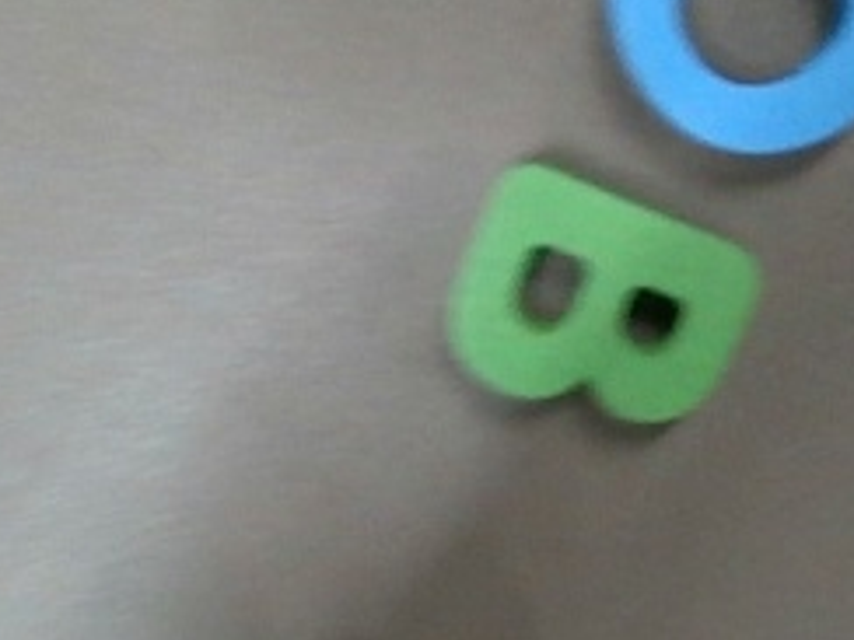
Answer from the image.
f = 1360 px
Can you tell how far the small green letter at (656, 320) is from the camera?
1: 15.5 centimetres
2: 32.5 centimetres
3: 7.4 centimetres
4: 68.2 centimetres
1
Along whichever side is longest, how long is the small green letter at (656, 320)?
1: 1.9 centimetres
2: 3.1 centimetres
2
Exceeds 4 centimetres in width: the small green letter at (656, 320)?
1: No
2: Yes
1
